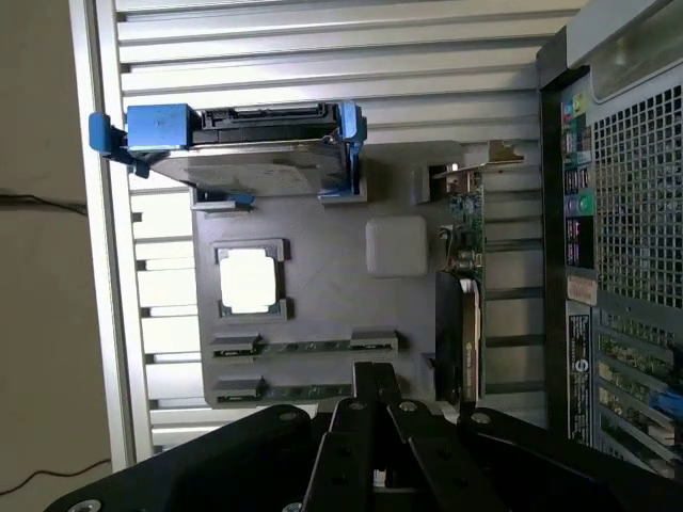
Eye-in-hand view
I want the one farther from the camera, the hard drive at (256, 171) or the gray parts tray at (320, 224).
The gray parts tray.
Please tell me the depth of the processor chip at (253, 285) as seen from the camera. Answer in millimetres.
326 mm.
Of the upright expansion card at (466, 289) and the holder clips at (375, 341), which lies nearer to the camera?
The upright expansion card.
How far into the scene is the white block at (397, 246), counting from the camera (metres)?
0.195 m.
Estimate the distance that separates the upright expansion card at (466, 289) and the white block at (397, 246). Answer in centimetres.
8.7 cm.
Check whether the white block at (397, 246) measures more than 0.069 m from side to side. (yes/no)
No.
